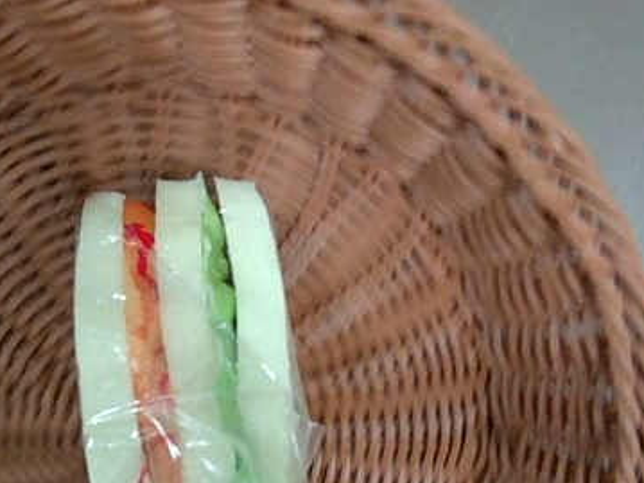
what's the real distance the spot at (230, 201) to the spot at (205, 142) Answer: About 59 mm apart.
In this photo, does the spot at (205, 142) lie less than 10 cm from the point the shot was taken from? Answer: No.
